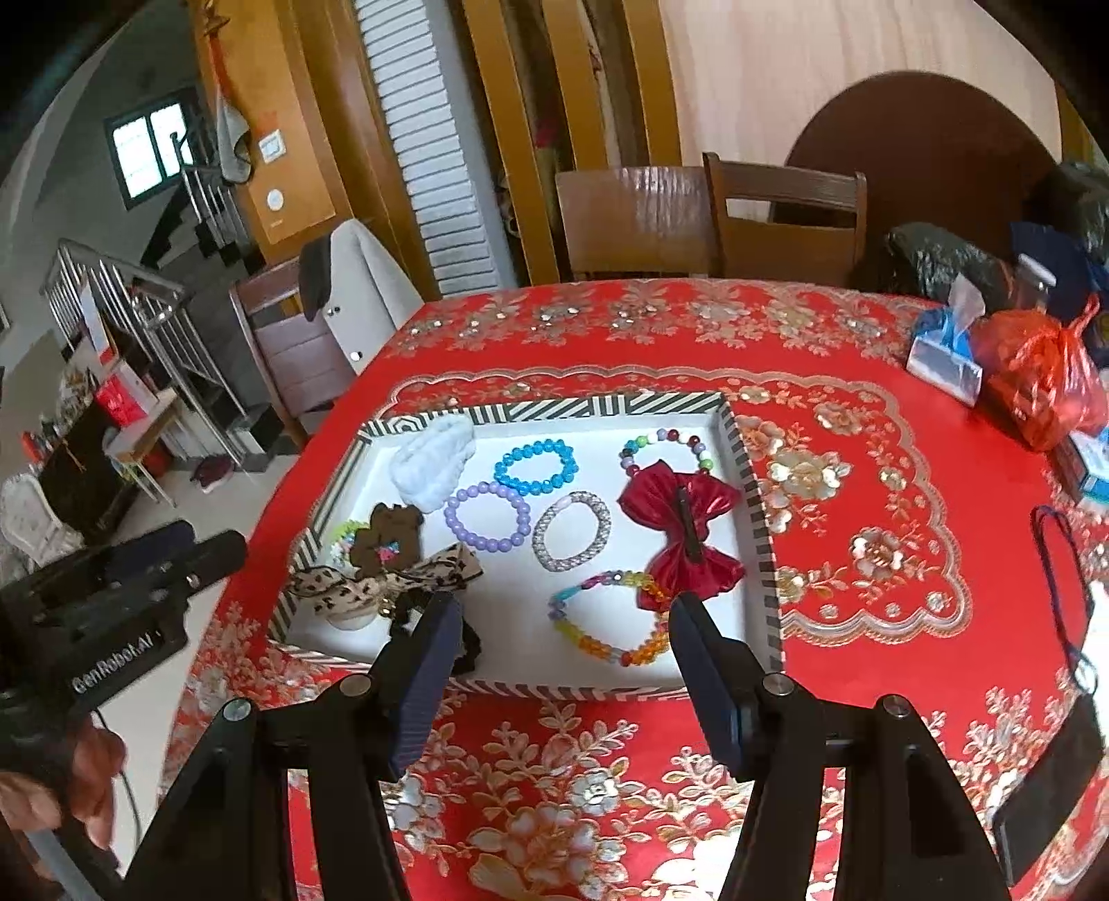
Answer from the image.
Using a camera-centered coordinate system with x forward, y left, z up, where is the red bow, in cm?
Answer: 28.5, -6.8, -0.4
